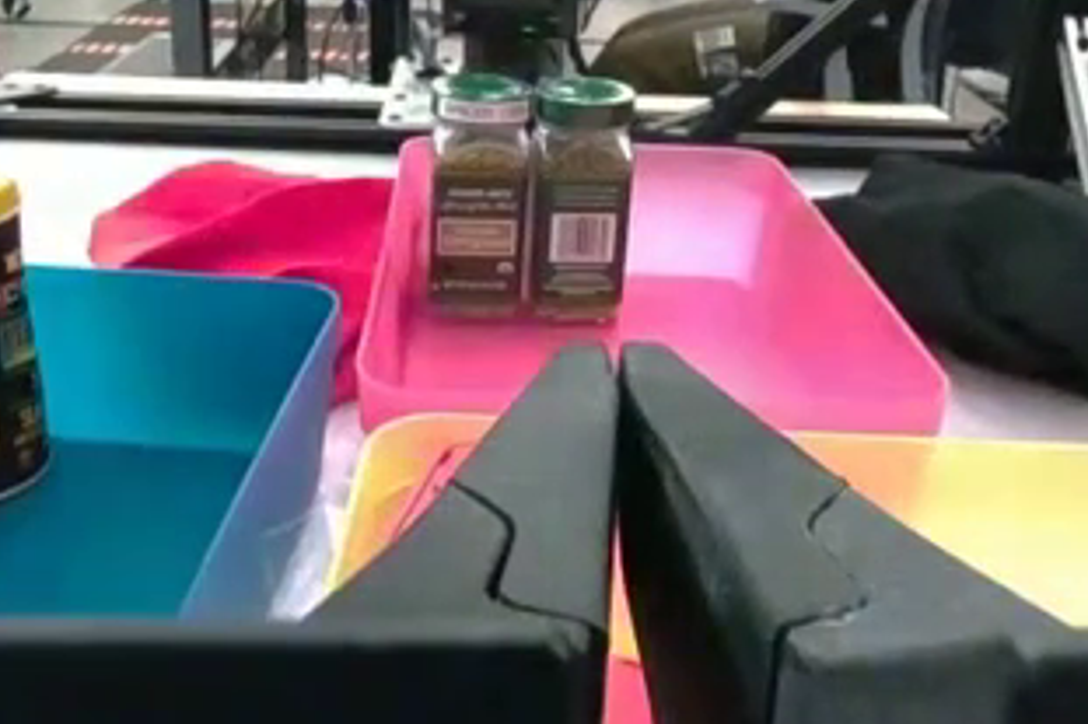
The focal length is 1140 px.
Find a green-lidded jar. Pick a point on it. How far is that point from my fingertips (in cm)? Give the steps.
Where the fingertips would meet: at (623, 400), depth ≈ 11.0 cm
Green-lidded jar: at (585, 106), depth ≈ 49.2 cm
Ahead = object depth - fingertip depth = 49.2 - 11.0 = 38.2 cm
Right of the fingertips ≈ 1.9 cm
Down from the fingertips ≈ -6.0 cm
Straight-line distance = √(ahead² + right² + down²) = √(38.2² + 1.9² + (-6.0)²) = 38.7 cm
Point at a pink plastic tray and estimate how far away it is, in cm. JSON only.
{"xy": [757, 295], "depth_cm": 56.0}
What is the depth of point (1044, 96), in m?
0.75
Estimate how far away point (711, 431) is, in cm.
8.4
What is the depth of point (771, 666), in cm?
6.1
